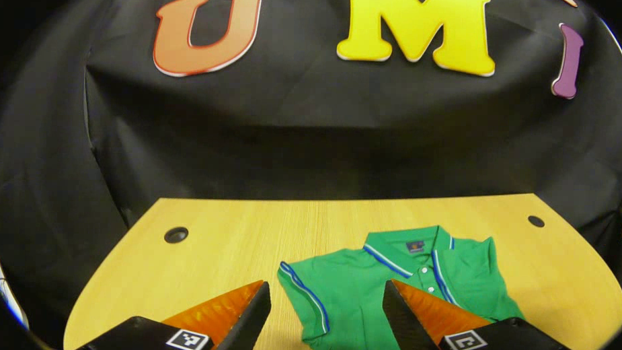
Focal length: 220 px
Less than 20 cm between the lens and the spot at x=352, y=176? no
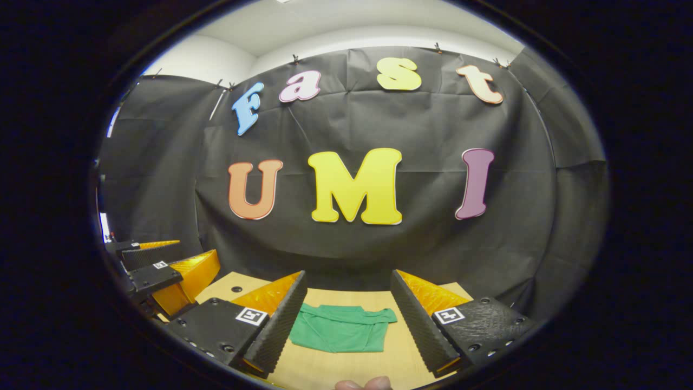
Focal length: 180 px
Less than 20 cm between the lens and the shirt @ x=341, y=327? no
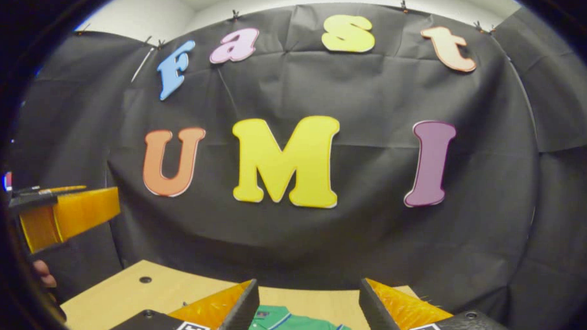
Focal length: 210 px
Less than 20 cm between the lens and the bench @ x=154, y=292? no
